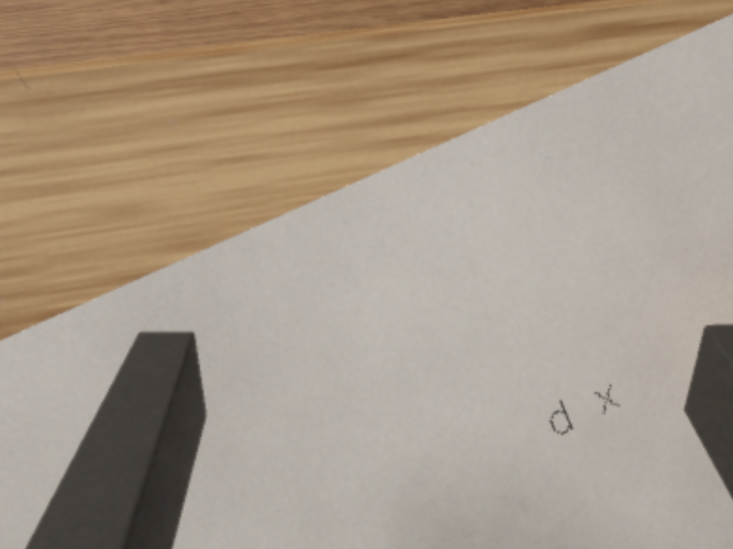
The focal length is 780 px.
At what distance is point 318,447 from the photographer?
0.487 ft

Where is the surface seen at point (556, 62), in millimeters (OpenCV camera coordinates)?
(36, -41, 151)

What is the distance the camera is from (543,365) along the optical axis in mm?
154

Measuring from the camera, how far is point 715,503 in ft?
0.532

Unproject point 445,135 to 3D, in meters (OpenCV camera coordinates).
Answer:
(0.015, -0.026, 0.149)

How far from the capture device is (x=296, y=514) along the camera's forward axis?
0.149 metres

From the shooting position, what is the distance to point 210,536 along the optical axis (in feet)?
0.482

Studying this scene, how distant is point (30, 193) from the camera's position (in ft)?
0.453

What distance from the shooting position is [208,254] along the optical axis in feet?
0.468

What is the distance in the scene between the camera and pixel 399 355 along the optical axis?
0.150 m

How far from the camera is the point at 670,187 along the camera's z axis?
0.155 meters
